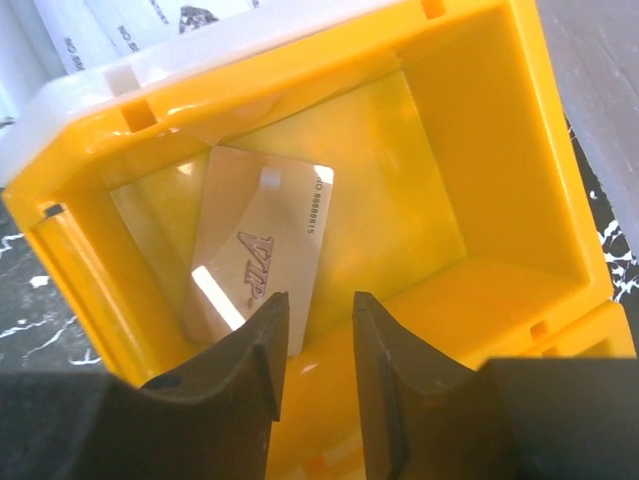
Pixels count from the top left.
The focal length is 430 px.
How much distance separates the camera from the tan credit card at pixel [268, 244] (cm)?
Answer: 19.2 cm.
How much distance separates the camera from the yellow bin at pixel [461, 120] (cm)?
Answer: 17.9 cm.
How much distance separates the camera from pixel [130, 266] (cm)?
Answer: 16.8 cm.
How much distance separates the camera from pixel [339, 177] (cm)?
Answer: 20.3 cm.
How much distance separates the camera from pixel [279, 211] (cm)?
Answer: 19.2 cm.
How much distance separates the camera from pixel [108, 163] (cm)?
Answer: 12.4 cm.
